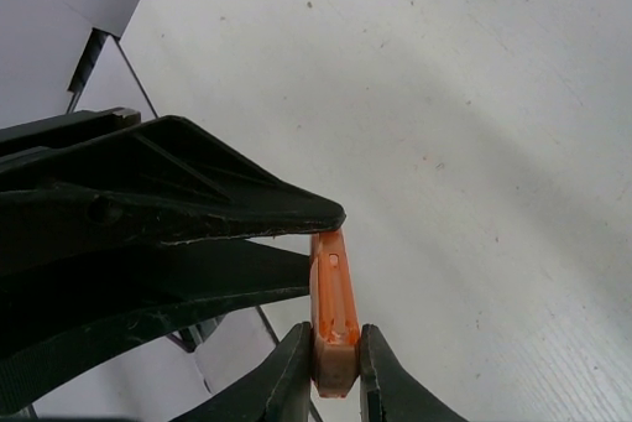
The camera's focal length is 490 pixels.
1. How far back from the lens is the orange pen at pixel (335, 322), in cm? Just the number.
13.2
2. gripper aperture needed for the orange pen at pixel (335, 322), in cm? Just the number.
1.2
